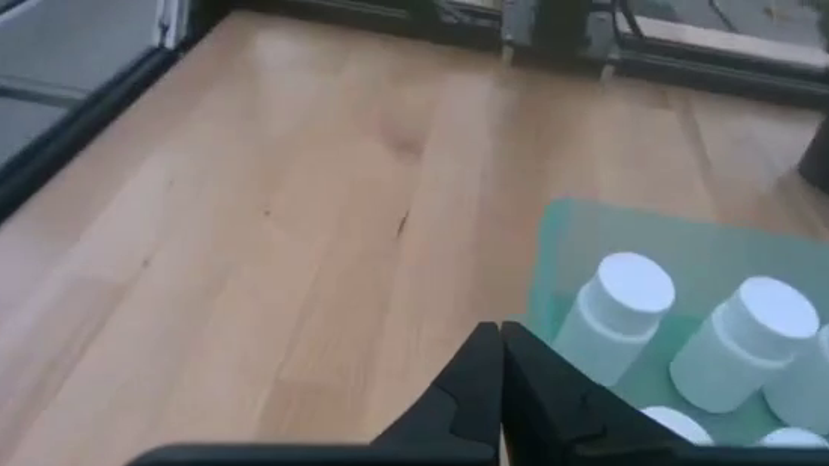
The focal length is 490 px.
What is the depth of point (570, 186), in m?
0.39
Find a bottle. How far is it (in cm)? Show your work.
Location: (746, 341)
Edges: (688, 400), (797, 292)
Span in the image = sqrt((797 - 688)**2 + (400 - 292)**2) = 153 px
Real span ~ 7.6 cm
Distance from the camera = focal length * real span / span in the image = 490 * 7.6 / 153 = 24.3 cm
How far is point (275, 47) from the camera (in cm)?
47.1
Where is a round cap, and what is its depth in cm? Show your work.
Location: (629, 300)
Edges: (604, 325), (653, 261)
Span in the image = sqrt((653 - 604)**2 + (325 - 261)**2) = 81 px
Real span ~ 3.8 cm
Distance from the camera = focal length * real span / span in the image = 490 * 3.8 / 81 = 23.0 cm
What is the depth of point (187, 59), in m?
0.44
